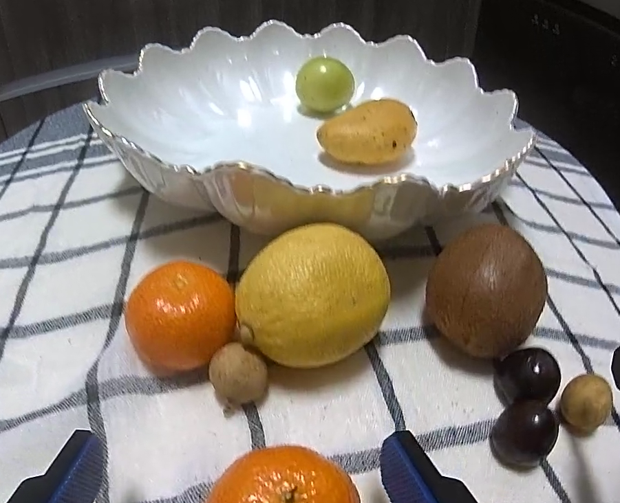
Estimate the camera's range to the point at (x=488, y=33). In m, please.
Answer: Around 0.728 m.
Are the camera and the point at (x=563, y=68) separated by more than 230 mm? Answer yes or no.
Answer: Yes.
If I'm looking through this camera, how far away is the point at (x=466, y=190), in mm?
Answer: Around 184 mm.
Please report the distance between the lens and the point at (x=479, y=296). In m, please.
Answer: Around 0.164 m.
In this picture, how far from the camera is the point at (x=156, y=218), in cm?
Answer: Around 24.1 cm.
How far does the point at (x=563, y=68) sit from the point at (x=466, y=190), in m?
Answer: Around 0.589 m.
